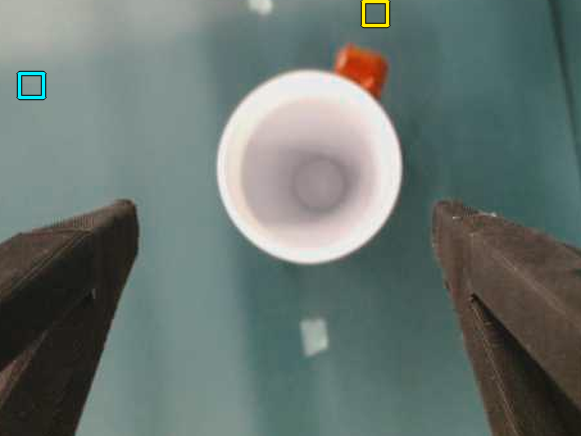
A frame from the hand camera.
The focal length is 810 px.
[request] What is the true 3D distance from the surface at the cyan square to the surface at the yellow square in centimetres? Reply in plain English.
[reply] The Euclidean distance from the surface at the cyan square to the surface at the yellow square measures 19.2 cm.
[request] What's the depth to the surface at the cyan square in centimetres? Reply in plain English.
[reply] The surface at the cyan square is at a depth of 44.6 cm.
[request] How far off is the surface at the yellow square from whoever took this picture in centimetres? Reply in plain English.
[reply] From the viewpoint of this photo, the surface at the yellow square is 43.1 cm away.
